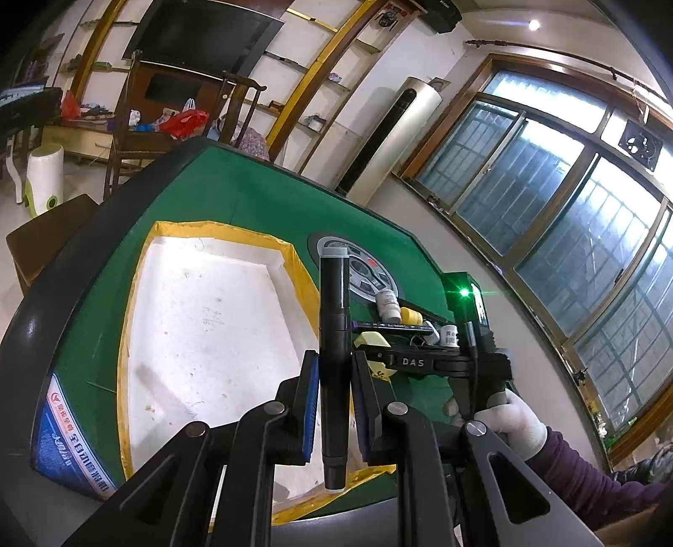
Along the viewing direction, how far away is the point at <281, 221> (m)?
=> The depth is 0.48 m.
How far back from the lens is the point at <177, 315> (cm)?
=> That's 21 cm.
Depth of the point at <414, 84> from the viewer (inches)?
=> I'd estimate 60 in.
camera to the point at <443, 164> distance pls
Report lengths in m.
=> The camera is 1.96 m from the point at <443, 164>.
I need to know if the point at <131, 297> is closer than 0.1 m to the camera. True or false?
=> False
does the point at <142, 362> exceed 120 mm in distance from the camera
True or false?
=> True
